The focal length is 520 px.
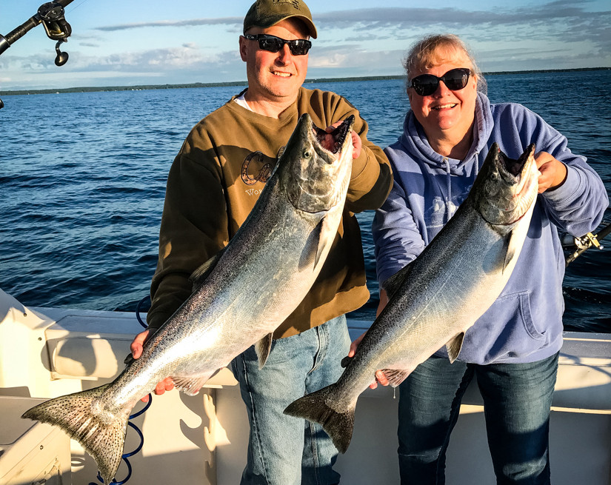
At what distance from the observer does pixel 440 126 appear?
326cm

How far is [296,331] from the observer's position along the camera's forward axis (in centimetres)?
327

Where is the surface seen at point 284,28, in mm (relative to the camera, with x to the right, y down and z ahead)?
(-124, -1278, 3133)

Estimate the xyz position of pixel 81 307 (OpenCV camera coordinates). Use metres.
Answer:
(-4.89, 1.43, 11.48)

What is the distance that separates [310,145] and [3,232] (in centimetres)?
1743

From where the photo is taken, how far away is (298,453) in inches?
136

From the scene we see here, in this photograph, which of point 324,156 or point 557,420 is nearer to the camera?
point 324,156

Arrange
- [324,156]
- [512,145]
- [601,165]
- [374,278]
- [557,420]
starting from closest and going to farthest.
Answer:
[324,156], [512,145], [557,420], [374,278], [601,165]

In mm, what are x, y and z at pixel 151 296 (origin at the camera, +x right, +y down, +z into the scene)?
(-984, 345, 3354)

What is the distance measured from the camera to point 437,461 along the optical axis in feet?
11.5

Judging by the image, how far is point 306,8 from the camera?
10.7 ft

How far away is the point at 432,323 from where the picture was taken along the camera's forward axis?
2713mm

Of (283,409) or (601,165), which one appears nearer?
(283,409)

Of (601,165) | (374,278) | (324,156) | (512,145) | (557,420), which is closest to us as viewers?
(324,156)

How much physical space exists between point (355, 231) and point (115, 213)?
54.9 ft

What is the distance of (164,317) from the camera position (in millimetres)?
3092

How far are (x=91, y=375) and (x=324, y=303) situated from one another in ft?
7.12

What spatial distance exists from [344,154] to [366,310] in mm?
8333

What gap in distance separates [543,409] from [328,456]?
1.54m

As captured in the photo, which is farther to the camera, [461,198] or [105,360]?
[105,360]

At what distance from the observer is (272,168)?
10.5 feet

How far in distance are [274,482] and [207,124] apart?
90.6 inches

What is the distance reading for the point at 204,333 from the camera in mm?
2689
